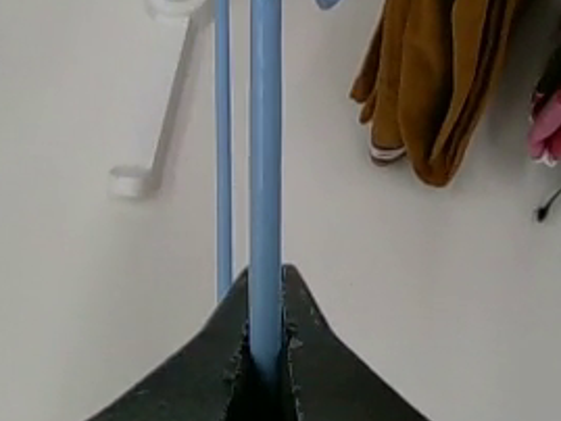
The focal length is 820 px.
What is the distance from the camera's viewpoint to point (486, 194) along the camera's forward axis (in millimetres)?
583

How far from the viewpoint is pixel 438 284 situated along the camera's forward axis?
1.835ft

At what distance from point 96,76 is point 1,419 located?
26.9 cm

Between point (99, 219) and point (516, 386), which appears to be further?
point (99, 219)

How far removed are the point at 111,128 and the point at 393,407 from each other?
0.566m

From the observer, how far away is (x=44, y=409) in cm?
54.5

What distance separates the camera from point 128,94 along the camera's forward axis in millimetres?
640

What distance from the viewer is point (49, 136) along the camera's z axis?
0.630 metres

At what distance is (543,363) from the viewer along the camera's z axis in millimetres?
534

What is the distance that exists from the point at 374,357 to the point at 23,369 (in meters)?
0.235

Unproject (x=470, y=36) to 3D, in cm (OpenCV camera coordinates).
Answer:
(9.1, -8.3, 38.5)

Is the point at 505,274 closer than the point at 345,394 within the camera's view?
No

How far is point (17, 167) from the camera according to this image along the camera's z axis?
62.1cm

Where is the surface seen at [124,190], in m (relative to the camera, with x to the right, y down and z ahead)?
(-0.111, -0.015, 0.584)

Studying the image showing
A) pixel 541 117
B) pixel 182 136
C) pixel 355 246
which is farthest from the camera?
pixel 182 136

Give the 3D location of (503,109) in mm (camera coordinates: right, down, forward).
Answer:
(168, -76, 611)

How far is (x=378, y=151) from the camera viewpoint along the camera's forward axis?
566mm

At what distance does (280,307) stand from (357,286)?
44.8 cm

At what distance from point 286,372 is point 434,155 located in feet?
1.468

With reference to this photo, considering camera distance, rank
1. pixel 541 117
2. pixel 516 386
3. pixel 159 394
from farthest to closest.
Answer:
pixel 516 386 → pixel 541 117 → pixel 159 394

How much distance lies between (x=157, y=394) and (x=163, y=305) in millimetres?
485

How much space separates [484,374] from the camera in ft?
1.752
